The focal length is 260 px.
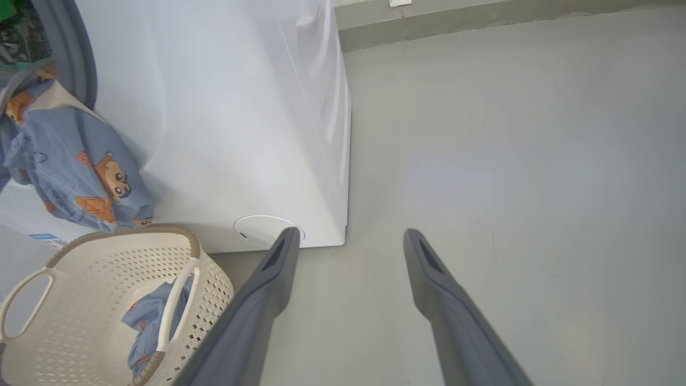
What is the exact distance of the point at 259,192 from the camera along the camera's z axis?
320 millimetres

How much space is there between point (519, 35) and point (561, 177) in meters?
0.520

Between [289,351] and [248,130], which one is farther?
[289,351]

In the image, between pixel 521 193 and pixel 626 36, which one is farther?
pixel 626 36

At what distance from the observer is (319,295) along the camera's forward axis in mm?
410

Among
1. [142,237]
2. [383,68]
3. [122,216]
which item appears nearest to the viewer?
[122,216]

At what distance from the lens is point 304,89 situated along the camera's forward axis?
0.262 meters

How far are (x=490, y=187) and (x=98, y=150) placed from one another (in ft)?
1.793

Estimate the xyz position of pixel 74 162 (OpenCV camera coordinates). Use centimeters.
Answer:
(-26.2, -2.7, 24.4)

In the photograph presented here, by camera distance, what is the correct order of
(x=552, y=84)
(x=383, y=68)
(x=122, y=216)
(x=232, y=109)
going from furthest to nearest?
(x=383, y=68), (x=552, y=84), (x=122, y=216), (x=232, y=109)

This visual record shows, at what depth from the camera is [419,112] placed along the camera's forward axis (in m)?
0.616

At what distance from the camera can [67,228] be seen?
410 mm

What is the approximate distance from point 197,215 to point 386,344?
1.036 ft

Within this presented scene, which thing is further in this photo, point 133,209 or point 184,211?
point 184,211

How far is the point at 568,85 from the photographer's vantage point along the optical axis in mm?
570

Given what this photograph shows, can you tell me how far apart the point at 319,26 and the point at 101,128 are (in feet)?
0.926

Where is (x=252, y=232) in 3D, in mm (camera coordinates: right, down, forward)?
(-140, 64, 405)

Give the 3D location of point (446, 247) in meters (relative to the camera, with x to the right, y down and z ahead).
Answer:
(0.162, 0.090, 0.413)

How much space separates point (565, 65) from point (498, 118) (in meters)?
0.261

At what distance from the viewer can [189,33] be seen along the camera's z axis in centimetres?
17.6

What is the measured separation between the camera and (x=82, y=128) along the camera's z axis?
241 mm

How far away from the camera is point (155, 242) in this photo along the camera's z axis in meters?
0.400

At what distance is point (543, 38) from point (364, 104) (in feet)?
1.725
